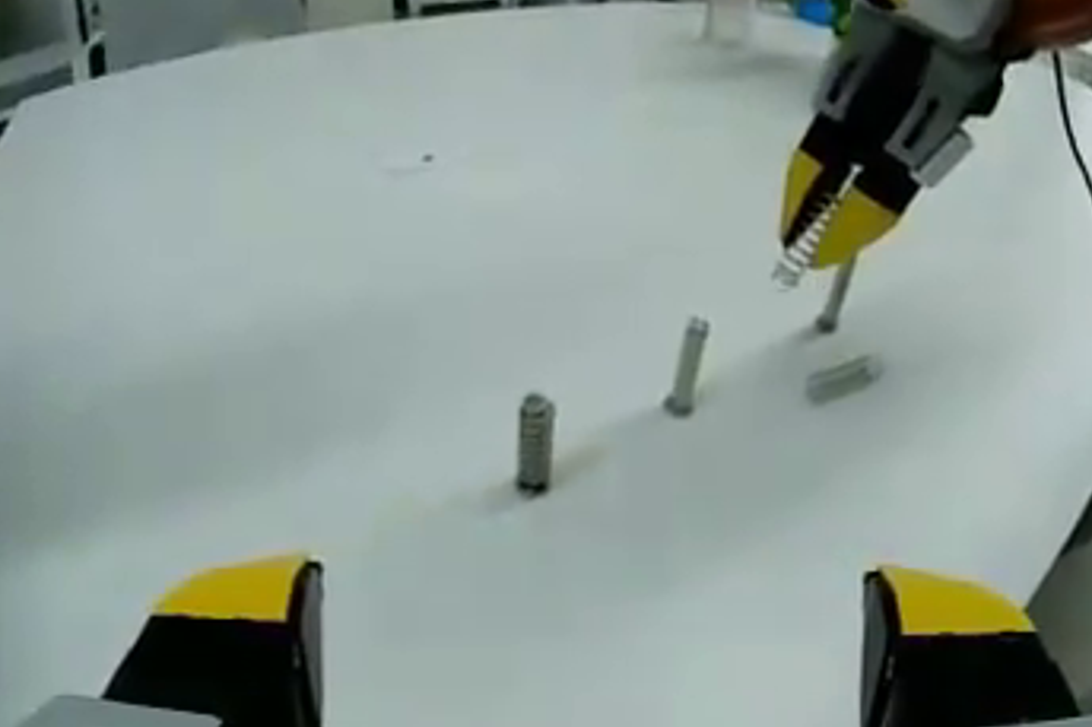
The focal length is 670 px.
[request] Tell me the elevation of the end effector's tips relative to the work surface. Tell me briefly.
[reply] The drop is 150 millimeters.
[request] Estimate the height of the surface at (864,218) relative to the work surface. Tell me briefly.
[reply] It's 133 millimeters up.
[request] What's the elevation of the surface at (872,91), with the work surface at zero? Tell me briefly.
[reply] Its height is 183 millimeters.
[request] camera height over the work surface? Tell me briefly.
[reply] The camera is at 260 millimeters.
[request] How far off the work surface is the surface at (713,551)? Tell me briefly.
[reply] It's 0 millimeters up.
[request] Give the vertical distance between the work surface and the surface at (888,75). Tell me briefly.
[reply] It's 192 millimeters up.
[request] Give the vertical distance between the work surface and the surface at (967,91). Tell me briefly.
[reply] It's 202 millimeters up.
